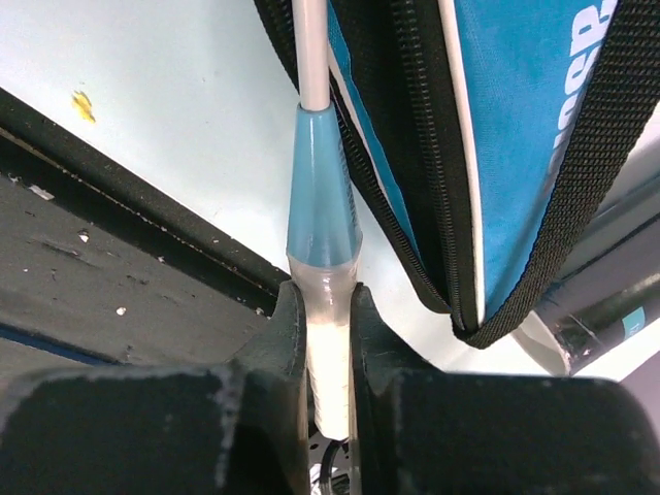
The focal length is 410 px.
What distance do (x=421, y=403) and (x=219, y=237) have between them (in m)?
0.148

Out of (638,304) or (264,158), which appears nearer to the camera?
(264,158)

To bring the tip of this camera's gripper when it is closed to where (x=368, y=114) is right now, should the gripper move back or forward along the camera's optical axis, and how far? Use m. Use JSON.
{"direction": "back", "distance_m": 0.025}

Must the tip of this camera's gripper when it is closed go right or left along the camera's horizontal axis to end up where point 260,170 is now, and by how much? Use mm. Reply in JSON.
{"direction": "left", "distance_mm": 29}

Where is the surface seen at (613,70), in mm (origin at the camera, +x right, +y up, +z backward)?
(76, 49, -108)

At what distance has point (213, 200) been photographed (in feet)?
0.533

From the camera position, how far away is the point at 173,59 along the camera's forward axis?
0.430ft

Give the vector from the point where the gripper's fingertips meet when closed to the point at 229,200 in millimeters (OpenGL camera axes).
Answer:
(-42, 37, -15)

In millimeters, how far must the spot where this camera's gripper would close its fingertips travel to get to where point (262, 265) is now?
53

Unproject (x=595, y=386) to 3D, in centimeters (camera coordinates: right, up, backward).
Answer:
(2.2, -1.1, -3.3)

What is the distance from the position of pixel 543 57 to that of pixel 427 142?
0.120ft

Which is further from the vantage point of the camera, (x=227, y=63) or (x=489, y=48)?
(x=227, y=63)

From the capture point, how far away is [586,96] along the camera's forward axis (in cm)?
11.4

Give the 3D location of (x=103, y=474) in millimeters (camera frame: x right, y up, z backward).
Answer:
(-17, -16, -29)

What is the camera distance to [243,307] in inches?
7.63

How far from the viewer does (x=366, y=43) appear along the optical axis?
0.110 m

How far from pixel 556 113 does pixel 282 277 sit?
13.3cm

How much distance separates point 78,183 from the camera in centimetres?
14.3

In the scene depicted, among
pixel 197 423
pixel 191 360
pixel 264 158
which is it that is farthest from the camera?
pixel 191 360

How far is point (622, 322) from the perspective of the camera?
21.2 cm

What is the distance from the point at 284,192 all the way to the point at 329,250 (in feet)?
0.196

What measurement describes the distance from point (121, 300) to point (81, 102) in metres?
0.079

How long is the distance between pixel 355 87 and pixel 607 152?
79 millimetres

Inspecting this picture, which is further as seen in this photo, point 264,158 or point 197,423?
point 264,158

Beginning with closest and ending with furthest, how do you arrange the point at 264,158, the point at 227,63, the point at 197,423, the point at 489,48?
the point at 197,423 → the point at 489,48 → the point at 227,63 → the point at 264,158

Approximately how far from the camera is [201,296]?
0.595 feet

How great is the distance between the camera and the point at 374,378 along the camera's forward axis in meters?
0.069
